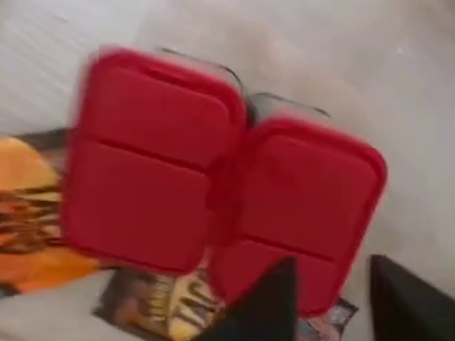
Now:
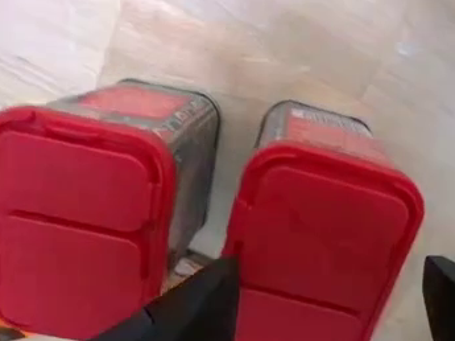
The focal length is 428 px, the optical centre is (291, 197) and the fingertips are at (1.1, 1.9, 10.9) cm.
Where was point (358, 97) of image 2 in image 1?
[357, 85]
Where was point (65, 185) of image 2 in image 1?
[156, 120]
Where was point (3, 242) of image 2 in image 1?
[85, 170]
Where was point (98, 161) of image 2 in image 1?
[189, 102]
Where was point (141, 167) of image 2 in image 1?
[225, 109]
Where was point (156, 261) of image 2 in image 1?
[221, 194]
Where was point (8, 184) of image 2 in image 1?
[105, 116]
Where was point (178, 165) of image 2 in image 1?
[245, 115]
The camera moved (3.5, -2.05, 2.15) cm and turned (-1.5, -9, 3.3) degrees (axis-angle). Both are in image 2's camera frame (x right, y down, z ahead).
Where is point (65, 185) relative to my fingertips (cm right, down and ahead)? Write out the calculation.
Same point in image 1: (156, 120)
Lens distortion: small
Corrected for the turn = (156, 120) rotated by (1.5, 9, -3.3) degrees = (222, 117)
Disparity in x = 222 - 65 = 157 px
Pixels from centre = 222 - 291 = -69 px
Depth = (focal length * move right - pixels from centre * move ahead) / disparity = (428 * 3.5 - (-69) * 2.15) / 157 = (1498 - (-148.35)) / 157 = 1646.35 / 157 = 10.5 cm
Right of the camera = (x - centre x) * depth / focal length = (65 - 291) * 10.5 / 428 = -5.5 cm
Down from the camera = (y - centre y) * depth / focal length = (185 - 197) * 10.5 / 428 = -0.3 cm
From the fingertips = (right, down, depth) - fingertips = (-5.5, -0.3, 10.5) - (1.1, 1.9, 10.9) = (-6.6, -2.2, -0.4) cm
If I closed now, would that point be between the fingertips? no
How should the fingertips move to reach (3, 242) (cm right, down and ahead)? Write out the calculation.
Same point in image 1: (85, 170)
Lens distortion: small
Corrected for the turn = (85, 170) rotated by (1.5, 9, -3.3) degrees = (161, 170)
Disparity in x = 161 - 3 = 158 px
Pixels from centre = 161 - 291 = -130 px
Depth = (focal length * move right - pixels from centre * move ahead) / disparity = (428 * 3.5 - (-130) * 2.15) / 158 = (1498 - (-279.5)) / 158 = 1777.5 / 158 = 11.2 cm
Right of the camera = (x - centre x) * depth / focal length = (3 - 291) * 11.2 / 428 = -7.5 cm
Down from the camera = (y - centre y) * depth / focal length = (242 - 197) * 11.2 / 428 = 1.2 cm
From the fingertips = (right, down, depth) - fingertips = (-7.5, 1.2, 11.2) - (1.1, 1.9, 10.9) = (-8.6, -0.7, 0.3) cm
If I closed now, would that point be between the fingertips? no
